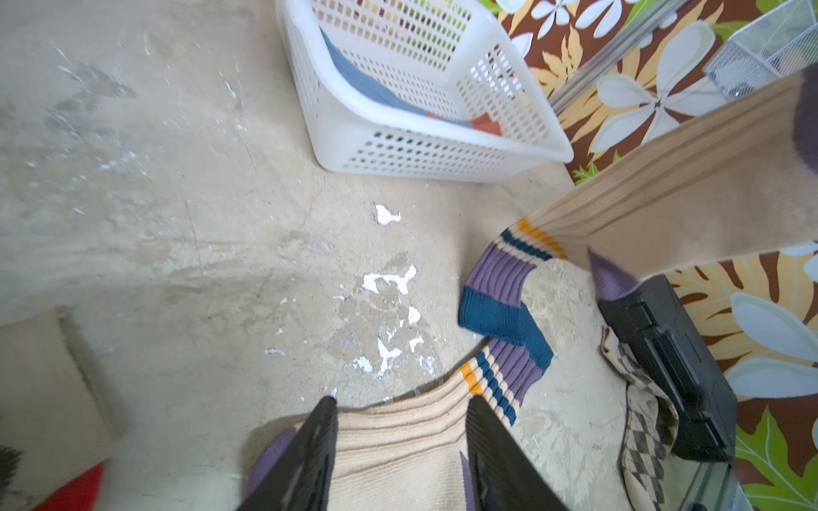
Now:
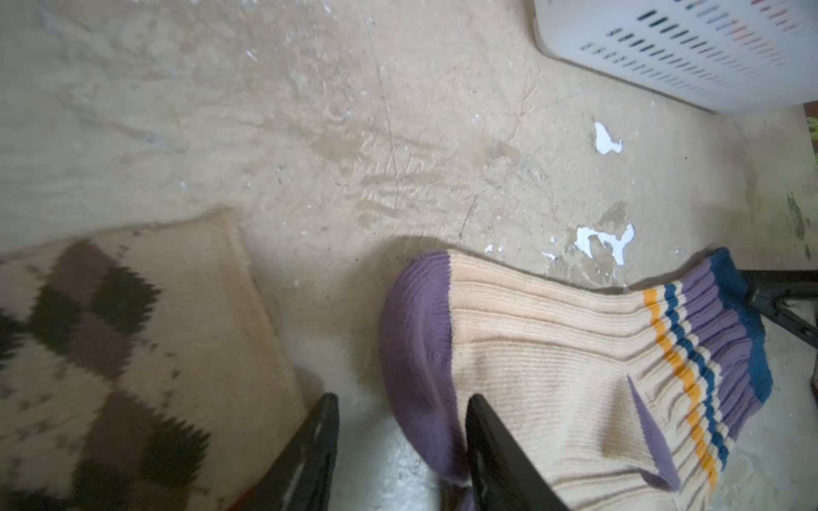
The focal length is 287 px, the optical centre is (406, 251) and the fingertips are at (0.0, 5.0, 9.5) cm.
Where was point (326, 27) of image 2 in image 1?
[142, 184]
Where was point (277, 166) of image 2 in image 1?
[97, 275]
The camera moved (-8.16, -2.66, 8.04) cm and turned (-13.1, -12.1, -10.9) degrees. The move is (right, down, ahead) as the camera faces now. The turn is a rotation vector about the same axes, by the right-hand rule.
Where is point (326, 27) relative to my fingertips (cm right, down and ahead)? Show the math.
Same point in image 1: (142, 184)
Lens distortion: small
Corrected for the turn = (142, 184) rotated by (13.1, 12.1, 10.9) degrees = (240, 84)
Shift in x = 240 − 326 = -86 px
Pixels from centre = 240 − 406 = -166 px
Depth = (focal length × move right − pixels from centre × move ahead) ÷ shift = (287 × (-8.16) − (-166) × 8.04) ÷ (-86) = (-2341.92 − (-1334.64)) ÷ (-86) = -1007.28 ÷ (-86) = 11.7 cm
Right of the camera ≈ -3.3 cm
Down from the camera ≈ -8.6 cm
Offset = (right, down, depth) − fingertips = (-3.3, -8.6, 11.7) − (0.0, 5.0, 9.5) = (-3.3, -13.6, 2.2) cm
If I closed now, would that point be between the fingertips? no
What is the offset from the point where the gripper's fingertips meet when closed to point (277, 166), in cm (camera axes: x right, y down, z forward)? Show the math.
Same point in image 1: (97, 275)
Lens distortion: small
Corrected for the turn = (97, 275) rotated by (13.1, 12.1, 10.9) degrees = (205, 165)
Shift in x = 205 − 277 = -72 px
Pixels from centre = 205 − 406 = -201 px
Depth = (focal length × move right − pixels from centre × move ahead) ÷ shift = (287 × (-8.16) − (-201) × 8.04) ÷ (-72) = (-2341.92 − (-1616.04)) ÷ (-72) = -725.88 ÷ (-72) = 10.1 cm
Right of the camera ≈ -4.5 cm
Down from the camera ≈ -2.8 cm
Offset = (right, down, depth) − fingertips = (-4.5, -2.8, 10.1) − (0.0, 5.0, 9.5) = (-4.5, -7.8, 0.6) cm
If I closed now, would that point be between the fingertips? no
